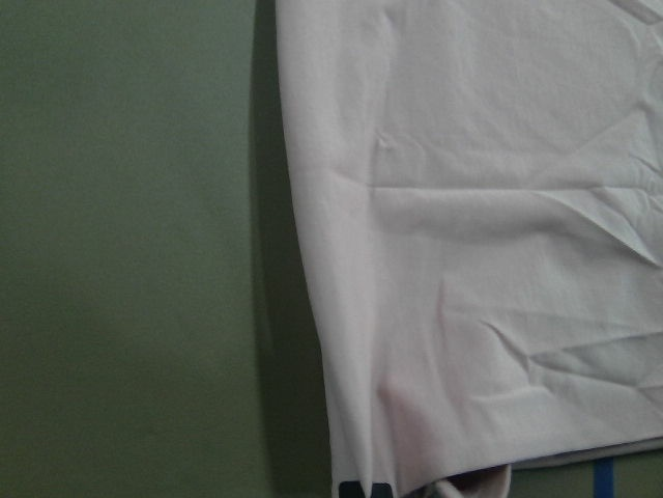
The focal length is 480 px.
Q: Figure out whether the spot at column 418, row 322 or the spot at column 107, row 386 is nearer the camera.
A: spot at column 107, row 386
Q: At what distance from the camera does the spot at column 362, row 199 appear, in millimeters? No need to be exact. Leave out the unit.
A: 187
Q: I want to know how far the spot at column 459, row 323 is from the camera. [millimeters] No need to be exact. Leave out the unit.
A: 193
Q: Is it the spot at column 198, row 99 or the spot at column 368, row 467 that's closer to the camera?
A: spot at column 368, row 467
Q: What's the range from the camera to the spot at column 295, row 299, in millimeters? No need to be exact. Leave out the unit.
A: 179
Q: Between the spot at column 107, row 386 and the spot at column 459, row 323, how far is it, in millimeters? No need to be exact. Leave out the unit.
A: 131
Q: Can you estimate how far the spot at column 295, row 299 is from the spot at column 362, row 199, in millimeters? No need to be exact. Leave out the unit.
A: 46
